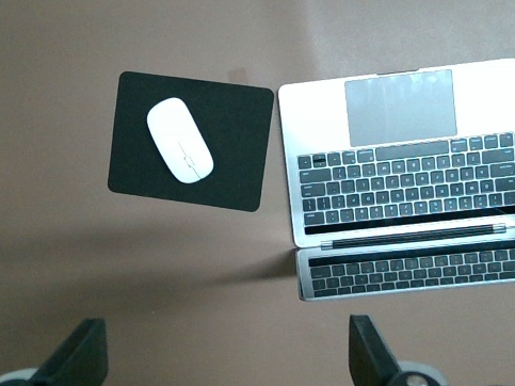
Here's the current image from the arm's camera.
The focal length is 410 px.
| the laptop at (402, 160) along-axis offset from the fingertips | 14.4 inches |
| end effector lateral offset to the laptop at (402, 160) | right 7.7 inches |
| EE-frame vertical error the laptop at (402, 160) | up 1.7 inches |
